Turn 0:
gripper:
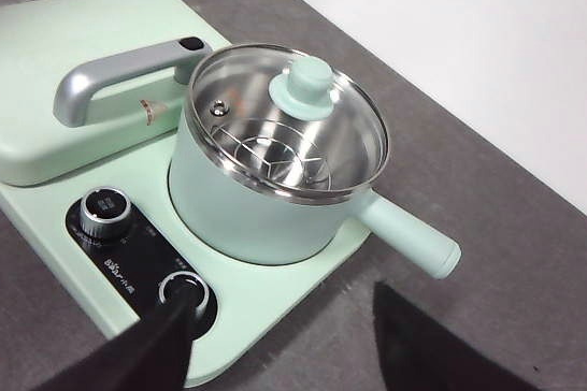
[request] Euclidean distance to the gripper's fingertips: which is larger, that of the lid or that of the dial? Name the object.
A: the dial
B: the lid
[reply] B
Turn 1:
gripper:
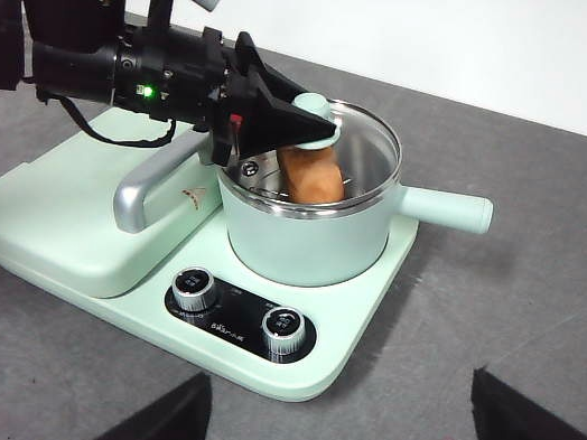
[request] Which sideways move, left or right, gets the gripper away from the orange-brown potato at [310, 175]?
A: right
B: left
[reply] A
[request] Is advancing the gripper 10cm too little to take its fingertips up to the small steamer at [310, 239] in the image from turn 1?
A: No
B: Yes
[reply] B
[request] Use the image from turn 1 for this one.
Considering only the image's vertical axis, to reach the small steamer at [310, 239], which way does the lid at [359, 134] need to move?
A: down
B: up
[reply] A
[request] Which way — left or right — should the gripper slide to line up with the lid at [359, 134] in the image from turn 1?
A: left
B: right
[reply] B
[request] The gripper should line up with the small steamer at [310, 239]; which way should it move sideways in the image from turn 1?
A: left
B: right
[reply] A
